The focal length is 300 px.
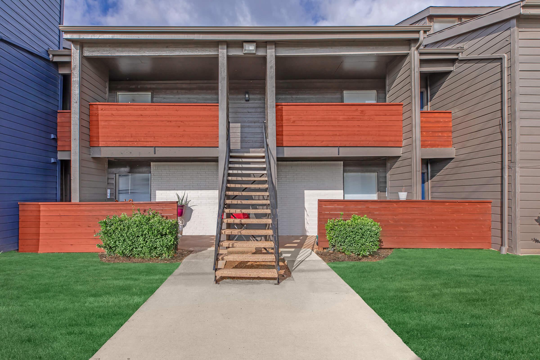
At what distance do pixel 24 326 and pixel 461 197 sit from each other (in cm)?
990

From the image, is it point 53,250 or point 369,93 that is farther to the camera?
point 369,93

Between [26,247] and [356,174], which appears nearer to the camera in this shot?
[26,247]

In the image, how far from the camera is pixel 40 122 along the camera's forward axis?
27.7 ft

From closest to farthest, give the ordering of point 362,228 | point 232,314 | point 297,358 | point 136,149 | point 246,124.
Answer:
point 297,358
point 232,314
point 362,228
point 136,149
point 246,124

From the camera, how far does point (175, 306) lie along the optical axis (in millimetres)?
4020

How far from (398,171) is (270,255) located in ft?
17.9

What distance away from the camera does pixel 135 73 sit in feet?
30.7

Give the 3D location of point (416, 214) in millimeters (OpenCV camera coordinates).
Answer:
(3738, 872, 7609)

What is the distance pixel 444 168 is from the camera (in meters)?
9.22

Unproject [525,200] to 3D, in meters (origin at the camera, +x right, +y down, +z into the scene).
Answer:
(6.17, 0.50, 7.18)

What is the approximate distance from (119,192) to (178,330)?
792cm

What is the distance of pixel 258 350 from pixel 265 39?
735 centimetres

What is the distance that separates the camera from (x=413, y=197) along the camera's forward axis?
8.06m

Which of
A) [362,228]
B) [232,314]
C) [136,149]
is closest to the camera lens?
[232,314]

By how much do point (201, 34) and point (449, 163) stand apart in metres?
8.07

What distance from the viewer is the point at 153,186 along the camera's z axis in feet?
33.2

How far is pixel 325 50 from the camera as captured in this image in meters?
8.12

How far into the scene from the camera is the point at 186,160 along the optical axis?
32.5ft

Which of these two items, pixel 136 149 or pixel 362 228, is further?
pixel 136 149

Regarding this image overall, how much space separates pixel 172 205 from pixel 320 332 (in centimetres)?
538

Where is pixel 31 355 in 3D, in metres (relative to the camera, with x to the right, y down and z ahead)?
(-2.22, 1.63, 2.78)

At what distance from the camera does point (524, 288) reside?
4.66 m
